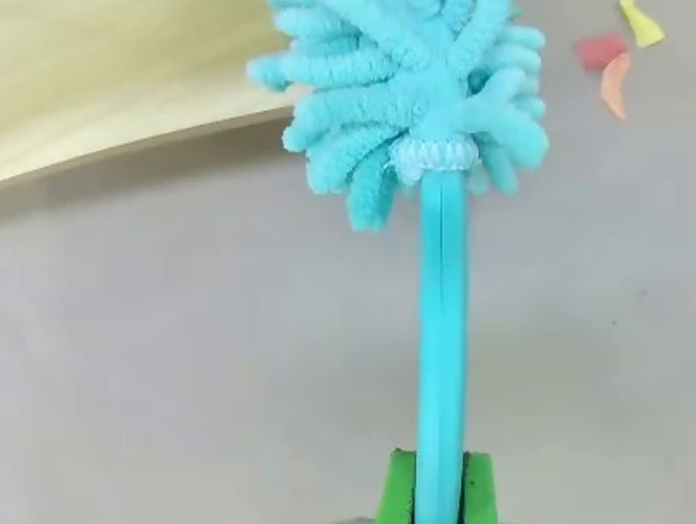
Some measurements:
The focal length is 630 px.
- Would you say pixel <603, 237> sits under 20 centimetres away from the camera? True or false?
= false
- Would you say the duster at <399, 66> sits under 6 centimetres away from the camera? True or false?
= false
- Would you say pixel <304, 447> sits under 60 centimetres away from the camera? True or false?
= true
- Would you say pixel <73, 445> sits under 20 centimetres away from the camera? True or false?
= false
